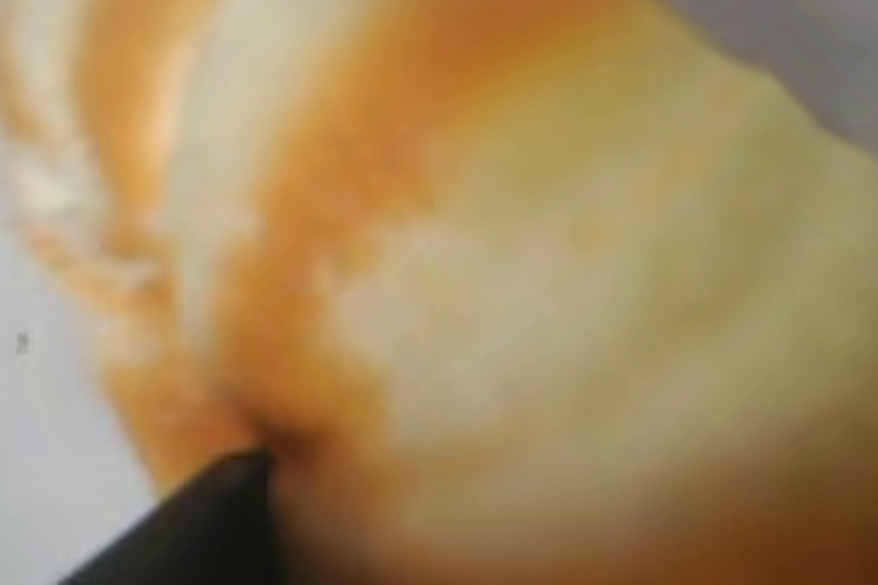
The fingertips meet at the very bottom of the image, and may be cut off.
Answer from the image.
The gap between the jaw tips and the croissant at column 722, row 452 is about 2.5 cm.
